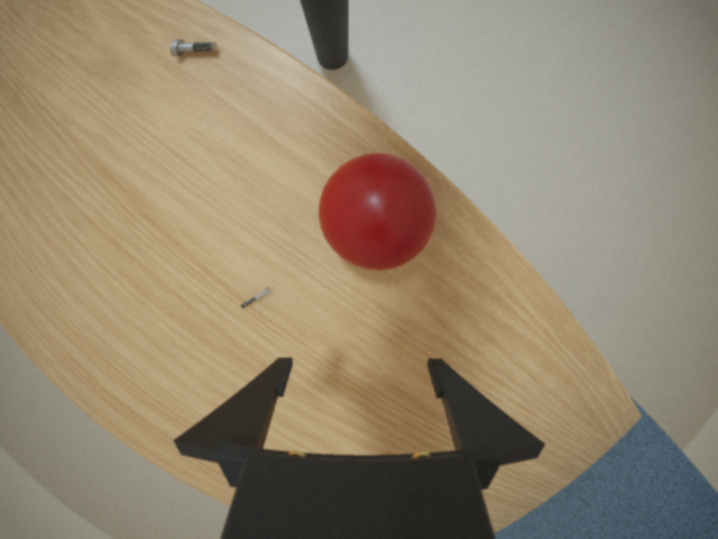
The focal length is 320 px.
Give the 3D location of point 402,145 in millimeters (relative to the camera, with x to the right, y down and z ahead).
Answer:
(31, -90, 216)

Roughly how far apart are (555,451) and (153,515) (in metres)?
2.746

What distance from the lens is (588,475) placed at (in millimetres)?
364

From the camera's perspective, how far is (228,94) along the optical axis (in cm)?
19.8

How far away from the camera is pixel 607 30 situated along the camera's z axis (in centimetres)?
68.2

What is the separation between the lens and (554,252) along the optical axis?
0.954m

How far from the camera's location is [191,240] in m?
0.232

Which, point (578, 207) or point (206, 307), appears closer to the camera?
point (206, 307)

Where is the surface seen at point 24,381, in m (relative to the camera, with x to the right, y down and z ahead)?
(-2.186, 0.729, 1.114)

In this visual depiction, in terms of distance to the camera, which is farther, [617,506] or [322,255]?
[617,506]

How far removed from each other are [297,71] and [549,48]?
104.4 cm

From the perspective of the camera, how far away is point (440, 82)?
0.780 metres

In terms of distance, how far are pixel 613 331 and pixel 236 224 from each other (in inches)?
60.79

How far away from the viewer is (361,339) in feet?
0.867

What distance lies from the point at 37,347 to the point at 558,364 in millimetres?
666

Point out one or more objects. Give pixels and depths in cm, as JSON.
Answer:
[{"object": "ball", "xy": [377, 211], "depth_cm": 15.8}, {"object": "bolt", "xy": [257, 297], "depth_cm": 24.3}]

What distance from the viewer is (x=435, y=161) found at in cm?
85.4

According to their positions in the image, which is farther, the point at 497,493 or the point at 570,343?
the point at 497,493
